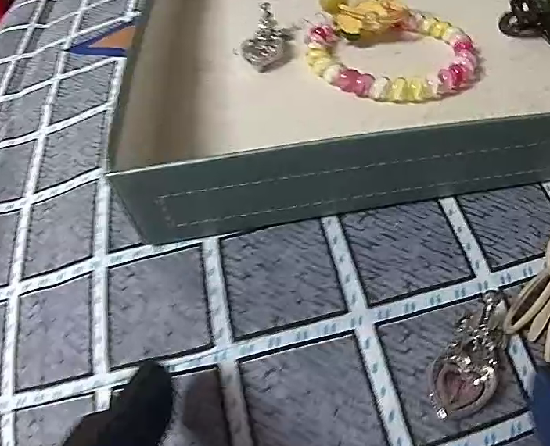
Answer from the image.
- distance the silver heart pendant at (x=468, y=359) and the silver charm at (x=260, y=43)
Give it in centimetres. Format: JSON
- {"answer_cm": 15.5}
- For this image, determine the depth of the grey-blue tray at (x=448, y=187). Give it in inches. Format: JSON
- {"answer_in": 5.8}
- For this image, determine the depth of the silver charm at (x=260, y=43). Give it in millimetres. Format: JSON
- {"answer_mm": 203}
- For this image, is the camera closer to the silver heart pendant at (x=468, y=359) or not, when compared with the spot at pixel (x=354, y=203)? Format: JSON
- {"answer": true}
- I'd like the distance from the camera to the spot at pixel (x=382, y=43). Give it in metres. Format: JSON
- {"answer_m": 0.202}
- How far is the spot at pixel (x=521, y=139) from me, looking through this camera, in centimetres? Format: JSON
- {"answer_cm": 13.1}
